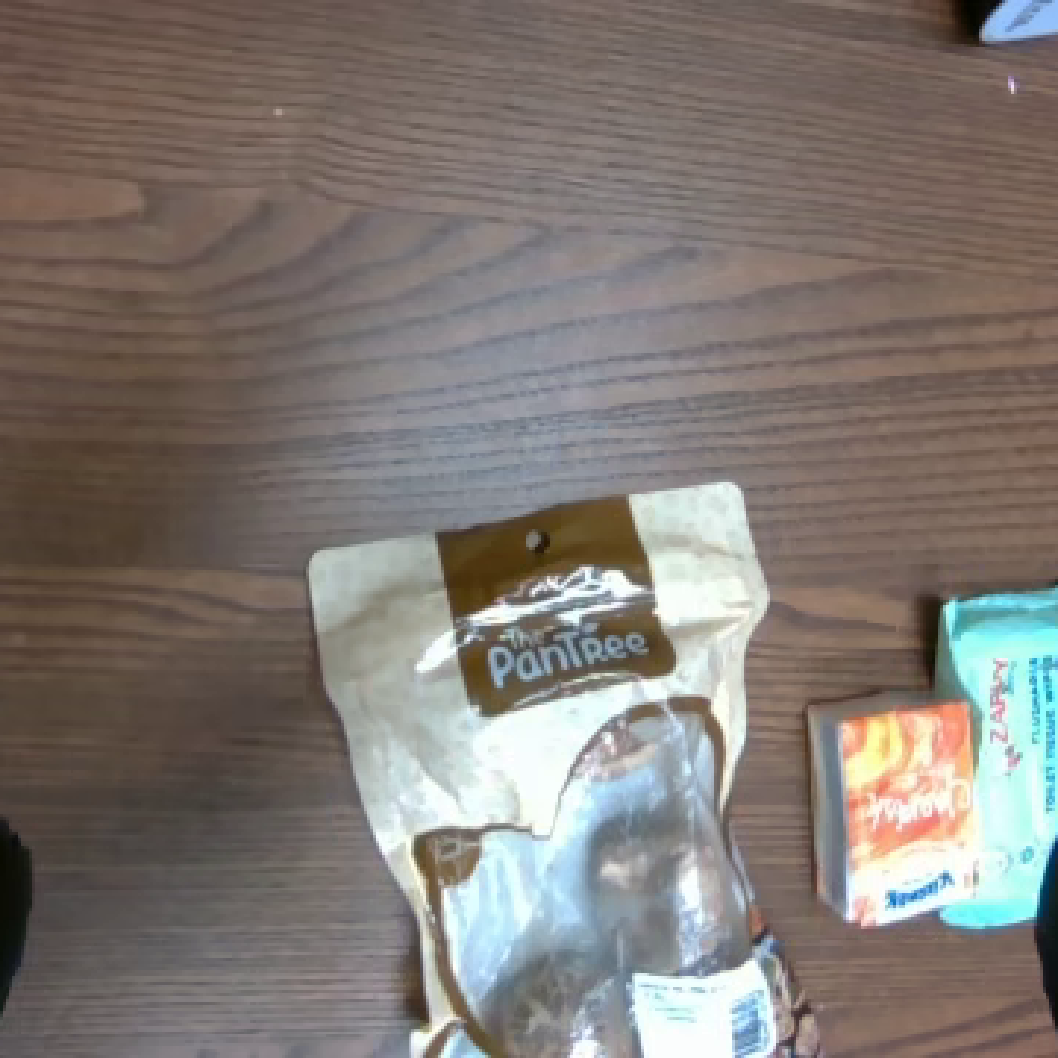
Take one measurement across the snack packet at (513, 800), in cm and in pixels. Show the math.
Physical size ≈ 12.7 cm
Endpoints: (368, 819), (733, 773)
Size in the image = √((733 - 368)² + (819 - 773)²) = 368 px
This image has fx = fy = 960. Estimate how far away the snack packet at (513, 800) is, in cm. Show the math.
Distance from the camera = focal length · physical size / size in the image = 960 · 12.7 / 368 = 33.1 cm
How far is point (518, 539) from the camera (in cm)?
32.3
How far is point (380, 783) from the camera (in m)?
0.312
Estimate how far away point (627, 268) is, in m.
0.333
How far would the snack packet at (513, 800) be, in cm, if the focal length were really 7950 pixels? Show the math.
Distance from the camera = focal length · physical size / size in the image = 7950 · 12.7 / 368 = 274.4 cm
